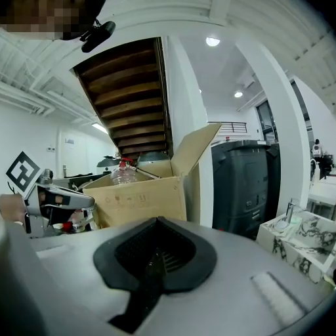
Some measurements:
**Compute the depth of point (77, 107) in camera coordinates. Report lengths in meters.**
approximately 1.37 meters

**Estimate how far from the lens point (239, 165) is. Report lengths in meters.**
approximately 0.69 meters

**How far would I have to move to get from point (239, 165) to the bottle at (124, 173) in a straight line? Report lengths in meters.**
approximately 0.91 meters

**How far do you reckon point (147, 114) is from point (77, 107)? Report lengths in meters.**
approximately 1.57 meters

